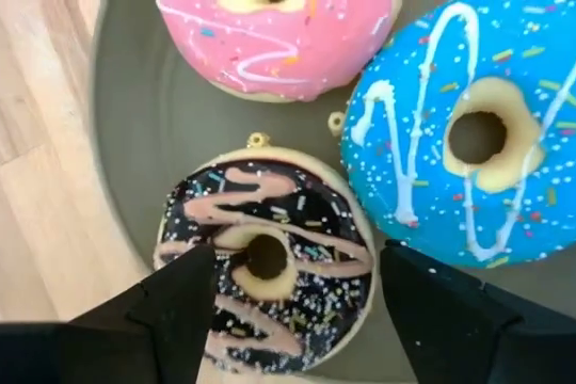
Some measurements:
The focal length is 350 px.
The axial distance from the jaws to the grey plate at pixel (130, 160) is 0.047 m.
Laterally, the grey plate at pixel (130, 160) lies away from the gripper tips by 0.068 m to the left.
